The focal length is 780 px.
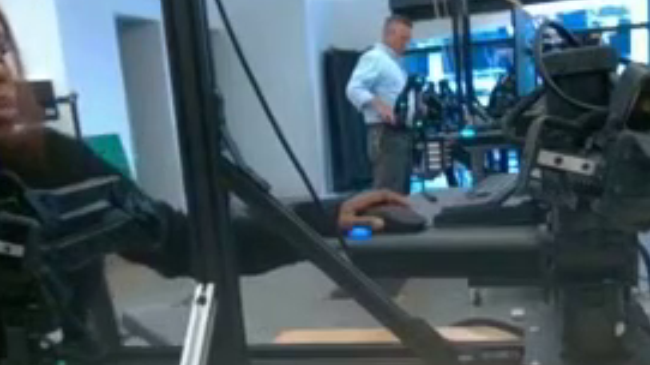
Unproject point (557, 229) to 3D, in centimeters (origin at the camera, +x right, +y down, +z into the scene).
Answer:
(20.6, 4.3, 69.1)

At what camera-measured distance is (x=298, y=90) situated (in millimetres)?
5052

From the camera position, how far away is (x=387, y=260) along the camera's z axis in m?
1.166

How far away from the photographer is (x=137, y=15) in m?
5.535

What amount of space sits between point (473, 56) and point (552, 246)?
13.956ft

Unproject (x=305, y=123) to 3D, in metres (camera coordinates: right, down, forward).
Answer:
(-0.127, -0.363, 5.079)

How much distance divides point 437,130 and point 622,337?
3893 mm

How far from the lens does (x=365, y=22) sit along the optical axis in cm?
506.7

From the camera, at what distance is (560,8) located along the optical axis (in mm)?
4945

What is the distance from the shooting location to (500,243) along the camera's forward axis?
111.3 cm

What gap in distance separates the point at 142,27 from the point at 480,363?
5.160 m

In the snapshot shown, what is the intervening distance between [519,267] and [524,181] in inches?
23.07

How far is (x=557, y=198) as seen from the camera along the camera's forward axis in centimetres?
56.2

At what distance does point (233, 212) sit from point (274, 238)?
6.7cm

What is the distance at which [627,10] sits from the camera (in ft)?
16.265

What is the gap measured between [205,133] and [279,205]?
0.334 ft

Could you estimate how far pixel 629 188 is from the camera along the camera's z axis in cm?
53.2

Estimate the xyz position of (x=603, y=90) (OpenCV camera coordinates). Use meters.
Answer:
(0.214, -0.069, 0.612)
